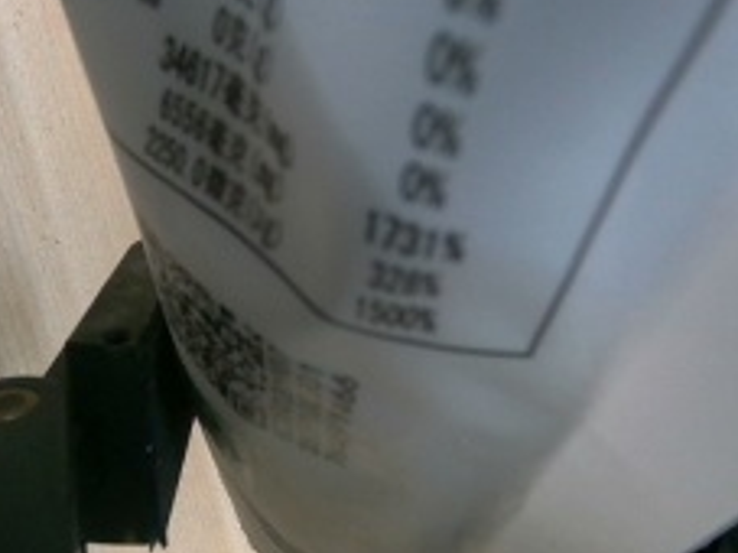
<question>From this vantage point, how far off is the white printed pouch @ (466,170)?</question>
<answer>Approximately 4.5 cm</answer>
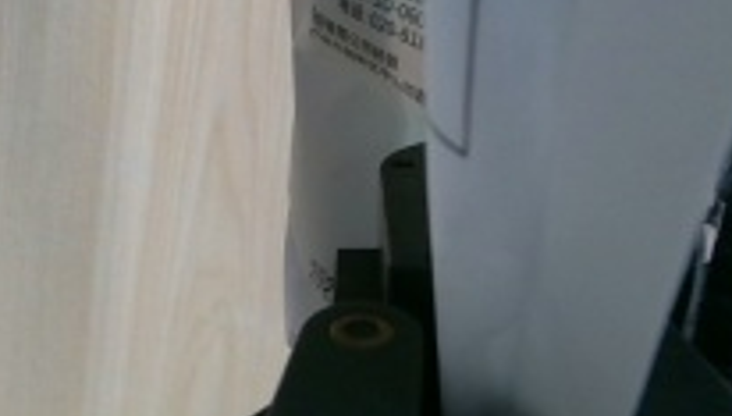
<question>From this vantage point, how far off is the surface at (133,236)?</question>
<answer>Approximately 25.6 cm</answer>
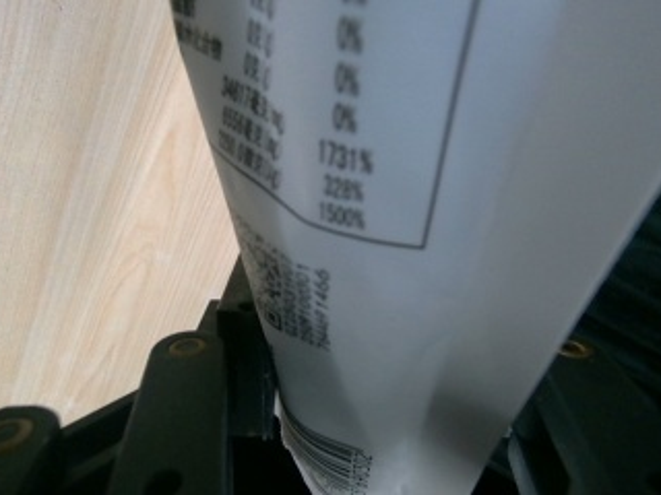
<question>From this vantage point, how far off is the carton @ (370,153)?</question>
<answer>Approximately 4.7 cm</answer>
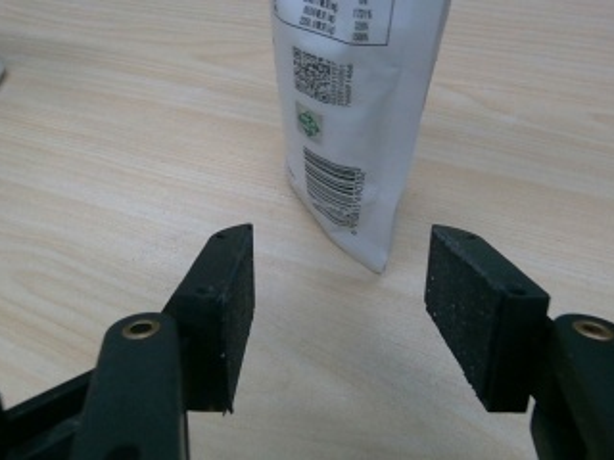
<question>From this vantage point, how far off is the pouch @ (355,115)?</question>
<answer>Approximately 12.9 cm</answer>
